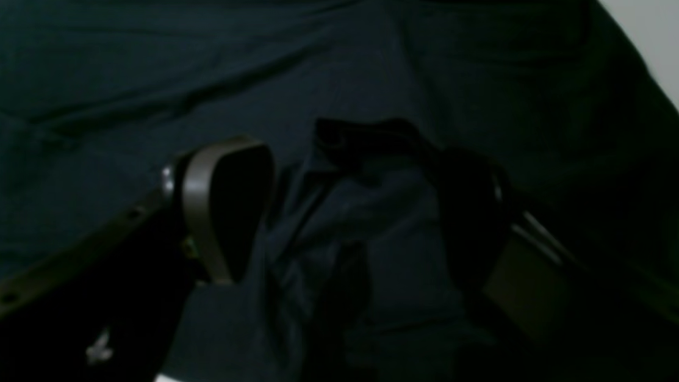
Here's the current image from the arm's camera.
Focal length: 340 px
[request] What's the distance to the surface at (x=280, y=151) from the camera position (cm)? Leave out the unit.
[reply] 26.5
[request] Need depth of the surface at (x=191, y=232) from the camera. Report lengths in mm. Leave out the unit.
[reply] 74
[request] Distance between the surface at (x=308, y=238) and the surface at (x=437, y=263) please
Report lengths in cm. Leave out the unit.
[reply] 8.5
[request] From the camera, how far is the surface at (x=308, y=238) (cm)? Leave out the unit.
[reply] 22.7
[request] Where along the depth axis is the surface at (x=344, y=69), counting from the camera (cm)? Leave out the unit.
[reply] 29.2
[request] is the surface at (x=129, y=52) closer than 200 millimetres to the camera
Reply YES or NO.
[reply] NO
